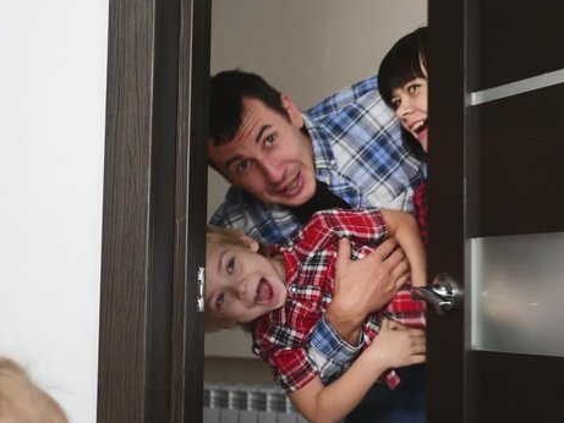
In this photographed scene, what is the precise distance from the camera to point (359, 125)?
2619 millimetres

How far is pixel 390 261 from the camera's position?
2.46 m

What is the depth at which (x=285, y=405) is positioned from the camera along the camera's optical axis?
3.22 m

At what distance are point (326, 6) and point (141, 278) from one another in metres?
1.98

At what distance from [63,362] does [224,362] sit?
2190 mm

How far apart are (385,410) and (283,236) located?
0.61 meters

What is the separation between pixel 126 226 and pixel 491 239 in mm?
629

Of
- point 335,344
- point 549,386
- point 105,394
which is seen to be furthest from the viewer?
point 335,344

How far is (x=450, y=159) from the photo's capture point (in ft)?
4.63

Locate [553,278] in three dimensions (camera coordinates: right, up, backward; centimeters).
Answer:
(40, -10, -129)

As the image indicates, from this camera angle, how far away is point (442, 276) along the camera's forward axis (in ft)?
4.64

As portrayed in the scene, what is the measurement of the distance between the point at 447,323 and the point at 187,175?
540 millimetres

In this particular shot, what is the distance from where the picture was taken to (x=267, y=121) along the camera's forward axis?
2.72m

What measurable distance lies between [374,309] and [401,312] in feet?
0.25

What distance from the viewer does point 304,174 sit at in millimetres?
2687

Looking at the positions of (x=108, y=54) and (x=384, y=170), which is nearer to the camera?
(x=108, y=54)

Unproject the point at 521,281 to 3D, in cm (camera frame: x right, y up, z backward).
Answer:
(37, -11, -134)

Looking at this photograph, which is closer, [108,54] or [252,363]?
[108,54]

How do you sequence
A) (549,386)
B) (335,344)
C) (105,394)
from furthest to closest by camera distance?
(335,344) > (105,394) > (549,386)

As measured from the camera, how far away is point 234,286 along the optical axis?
2.61 meters

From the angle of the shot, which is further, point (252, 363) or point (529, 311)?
point (252, 363)

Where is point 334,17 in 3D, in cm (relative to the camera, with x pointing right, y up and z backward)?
(19, 71, -323)

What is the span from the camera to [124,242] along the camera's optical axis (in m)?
1.56
